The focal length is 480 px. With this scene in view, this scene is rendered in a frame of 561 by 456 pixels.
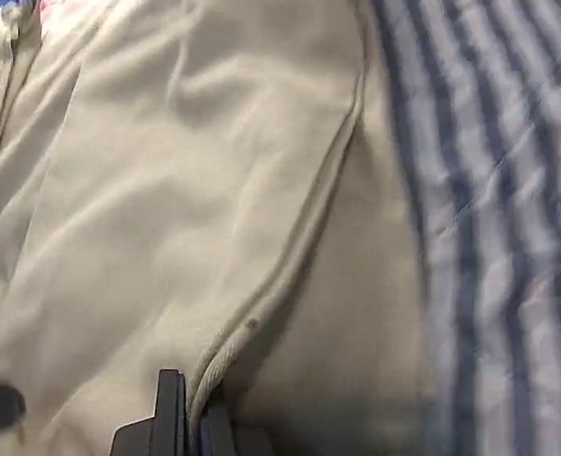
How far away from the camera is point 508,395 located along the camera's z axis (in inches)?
5.92

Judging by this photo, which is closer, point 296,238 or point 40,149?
point 296,238

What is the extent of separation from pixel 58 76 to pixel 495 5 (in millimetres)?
325

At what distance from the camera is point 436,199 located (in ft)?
0.63

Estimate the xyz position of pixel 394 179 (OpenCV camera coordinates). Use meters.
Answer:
(0.049, -0.020, 0.199)

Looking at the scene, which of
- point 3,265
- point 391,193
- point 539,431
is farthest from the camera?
point 3,265

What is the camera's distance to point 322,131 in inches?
7.56

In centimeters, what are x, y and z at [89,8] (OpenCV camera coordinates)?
(-17.7, -21.9, 40.9)

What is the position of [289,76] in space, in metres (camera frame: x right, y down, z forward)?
(0.006, -0.069, 0.214)

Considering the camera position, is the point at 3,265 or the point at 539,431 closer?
the point at 539,431

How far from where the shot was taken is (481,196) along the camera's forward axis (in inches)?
7.27

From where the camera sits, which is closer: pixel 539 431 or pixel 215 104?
pixel 539 431

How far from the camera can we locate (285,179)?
18.0 centimetres

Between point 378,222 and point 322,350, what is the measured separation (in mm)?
57

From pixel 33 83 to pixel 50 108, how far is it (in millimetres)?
62

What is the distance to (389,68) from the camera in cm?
23.6

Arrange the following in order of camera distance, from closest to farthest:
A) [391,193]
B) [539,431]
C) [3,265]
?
[539,431]
[391,193]
[3,265]

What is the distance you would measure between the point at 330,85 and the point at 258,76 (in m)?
0.03

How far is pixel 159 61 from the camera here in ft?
0.82

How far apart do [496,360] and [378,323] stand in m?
0.05

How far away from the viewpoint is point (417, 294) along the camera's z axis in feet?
0.58

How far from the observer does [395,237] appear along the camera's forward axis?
0.18 meters

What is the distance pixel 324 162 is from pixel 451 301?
7.1cm
